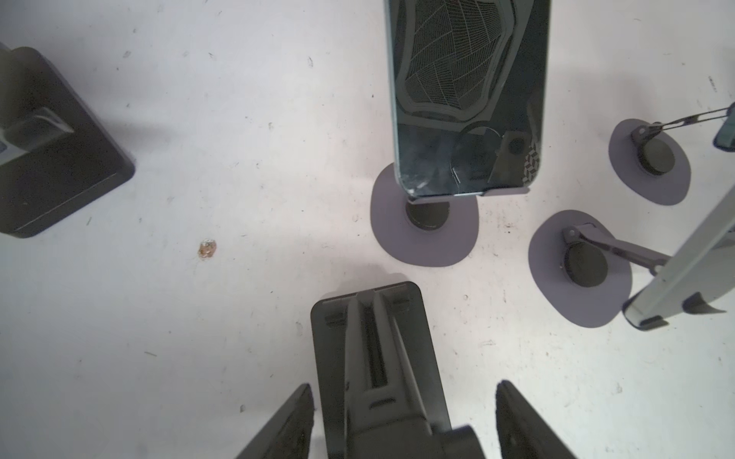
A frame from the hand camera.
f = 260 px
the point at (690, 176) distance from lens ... 0.25 metres
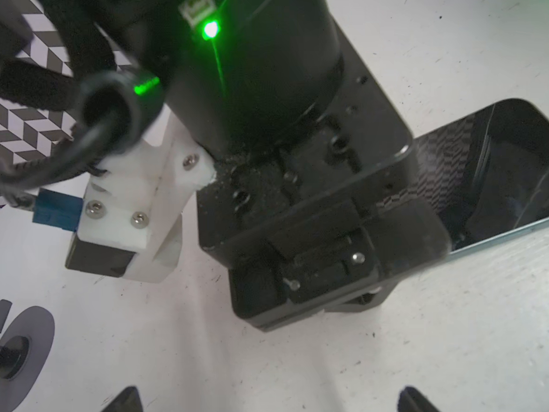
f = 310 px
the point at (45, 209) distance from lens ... 0.12 metres
